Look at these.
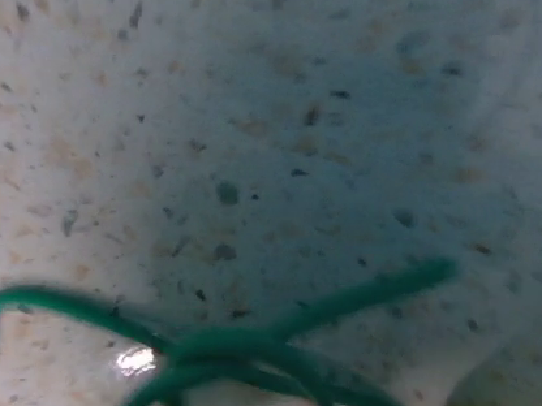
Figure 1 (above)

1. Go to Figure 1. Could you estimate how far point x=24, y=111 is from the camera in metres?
Approx. 0.084 m
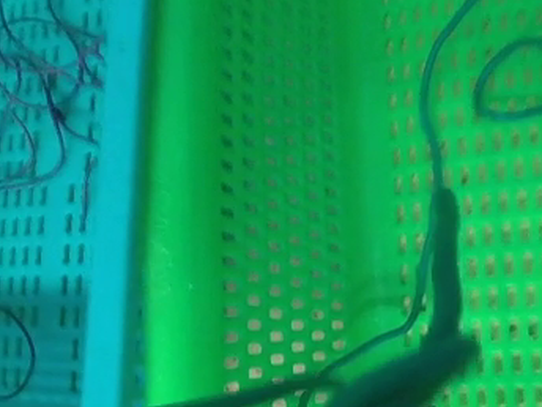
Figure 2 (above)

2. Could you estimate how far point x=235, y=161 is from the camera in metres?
Approx. 0.190 m
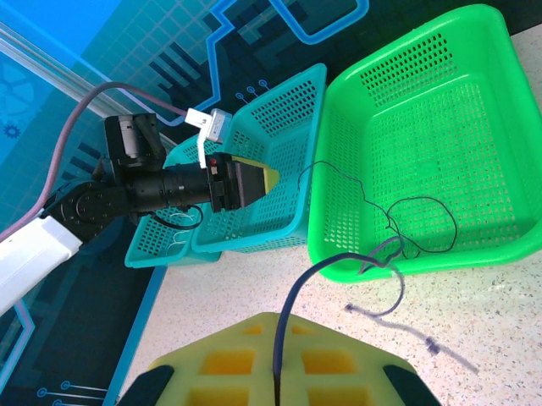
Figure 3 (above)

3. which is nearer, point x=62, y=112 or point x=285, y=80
Point x=285, y=80
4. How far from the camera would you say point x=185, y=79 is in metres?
Approx. 0.736 m
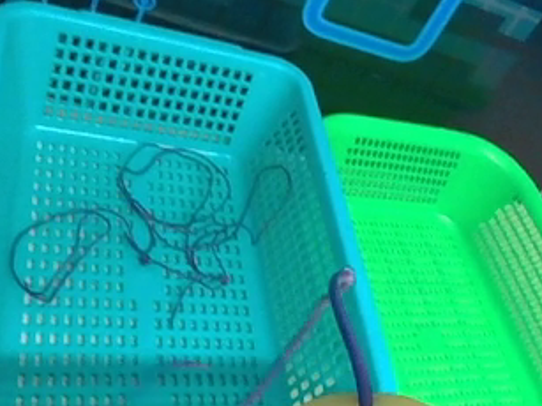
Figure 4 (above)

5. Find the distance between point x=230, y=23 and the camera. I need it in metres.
Approx. 0.605 m
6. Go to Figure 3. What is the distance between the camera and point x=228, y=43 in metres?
Approx. 0.625 m
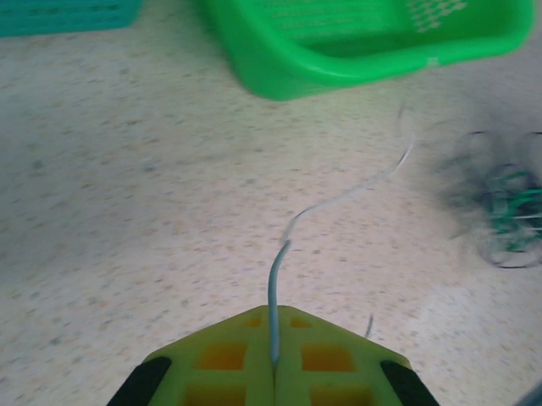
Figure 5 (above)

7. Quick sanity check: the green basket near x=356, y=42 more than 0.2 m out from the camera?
Yes
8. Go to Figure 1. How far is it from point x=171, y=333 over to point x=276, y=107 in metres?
Approx. 0.045 m
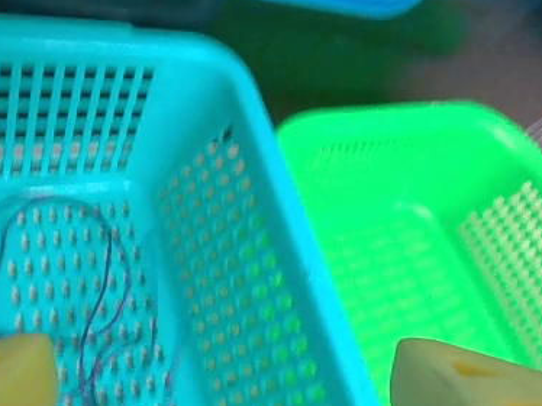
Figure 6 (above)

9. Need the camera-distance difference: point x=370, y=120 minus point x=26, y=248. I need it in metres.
Approx. 0.059 m
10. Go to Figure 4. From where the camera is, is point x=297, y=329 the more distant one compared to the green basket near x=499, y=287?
No
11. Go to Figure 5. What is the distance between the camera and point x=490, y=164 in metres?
Approx. 0.350 m
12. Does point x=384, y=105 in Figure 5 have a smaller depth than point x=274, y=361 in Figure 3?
No
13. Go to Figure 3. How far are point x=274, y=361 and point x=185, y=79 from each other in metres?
Approx. 0.767 m
